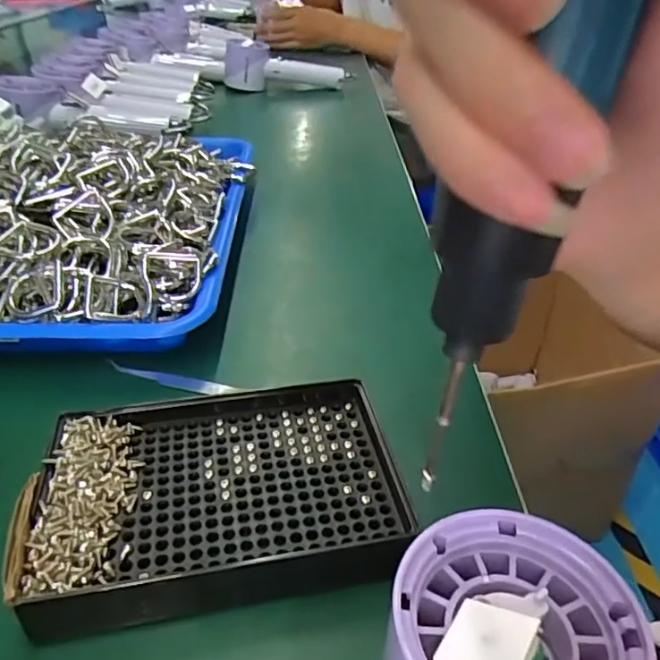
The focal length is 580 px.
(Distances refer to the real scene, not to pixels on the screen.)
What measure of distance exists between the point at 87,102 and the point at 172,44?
0.321 m

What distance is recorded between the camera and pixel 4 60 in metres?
1.515

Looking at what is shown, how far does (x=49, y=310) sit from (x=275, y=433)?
0.141 meters

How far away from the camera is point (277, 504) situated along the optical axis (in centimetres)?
22.1

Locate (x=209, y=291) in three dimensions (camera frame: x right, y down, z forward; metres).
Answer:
(-0.068, -0.022, 0.326)

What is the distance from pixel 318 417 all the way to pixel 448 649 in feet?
0.434

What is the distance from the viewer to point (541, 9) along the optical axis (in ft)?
0.313

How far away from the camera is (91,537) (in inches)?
8.00

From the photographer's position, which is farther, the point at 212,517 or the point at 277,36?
the point at 277,36

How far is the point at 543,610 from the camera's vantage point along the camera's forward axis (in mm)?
155

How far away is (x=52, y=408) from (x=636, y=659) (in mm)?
267

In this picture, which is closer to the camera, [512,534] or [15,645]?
[512,534]

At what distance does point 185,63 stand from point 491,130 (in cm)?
85.1

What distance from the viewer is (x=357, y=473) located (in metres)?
0.236

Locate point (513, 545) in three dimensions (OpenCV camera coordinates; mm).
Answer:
(53, 63, 168)

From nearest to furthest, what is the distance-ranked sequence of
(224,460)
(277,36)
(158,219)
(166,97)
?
(224,460), (158,219), (166,97), (277,36)

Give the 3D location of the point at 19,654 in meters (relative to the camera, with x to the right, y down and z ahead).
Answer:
(-0.101, 0.105, 0.188)

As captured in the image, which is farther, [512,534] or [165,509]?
[165,509]

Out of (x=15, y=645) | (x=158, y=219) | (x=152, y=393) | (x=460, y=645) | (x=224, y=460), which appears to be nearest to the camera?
(x=460, y=645)

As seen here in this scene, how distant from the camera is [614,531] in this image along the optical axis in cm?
107.6

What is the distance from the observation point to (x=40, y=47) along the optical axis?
5.731 feet

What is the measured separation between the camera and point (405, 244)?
0.887 metres
